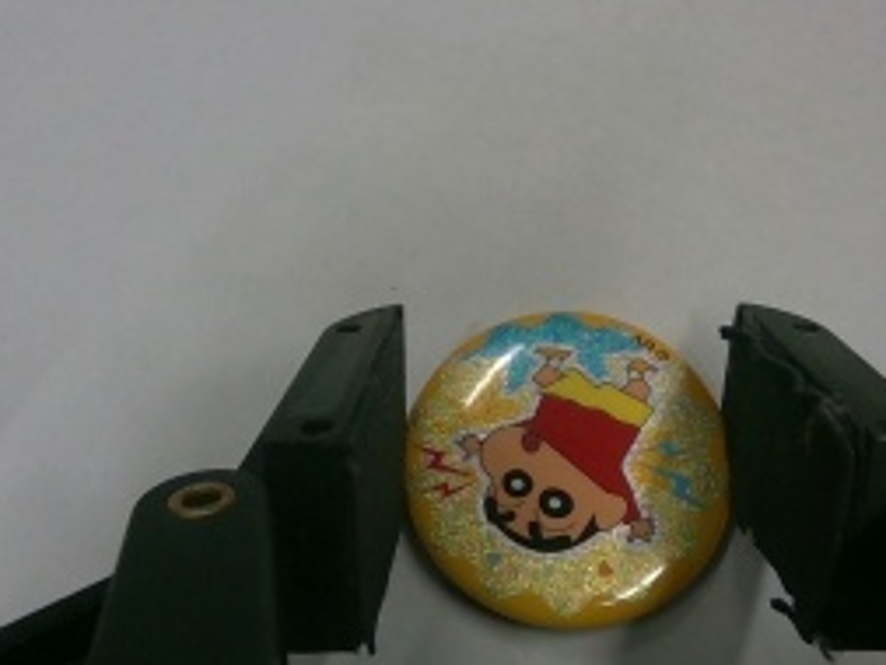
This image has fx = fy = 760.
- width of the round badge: 0.038 metres
